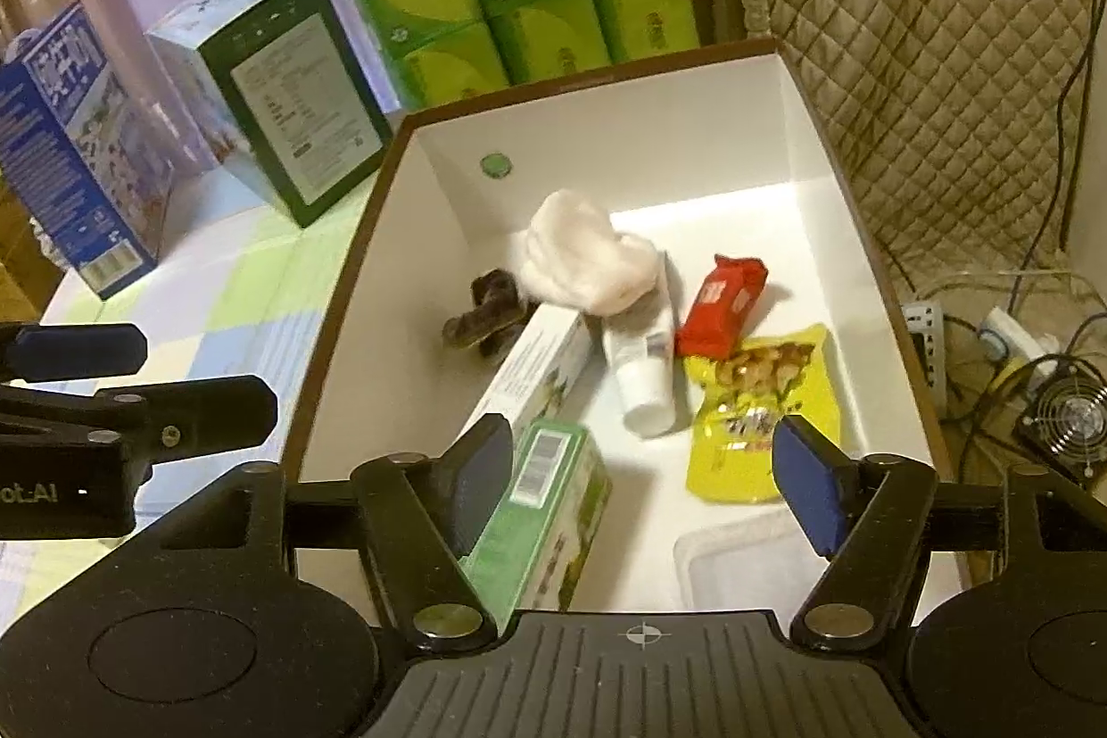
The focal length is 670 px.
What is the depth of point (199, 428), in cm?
13.4
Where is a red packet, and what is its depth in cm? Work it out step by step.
Position in the image: (711, 334)
Opposite edges: (698, 355), (747, 258)
Size in pixels = √((747 - 698)² + (355 - 258)²) = 109 px
True size ≈ 6.1 cm
Distance from the camera = focal length × true size / size in pixels = 670 × 6.1 / 109 = 37.5 cm
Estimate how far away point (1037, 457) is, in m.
0.579
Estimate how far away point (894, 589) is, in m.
0.062
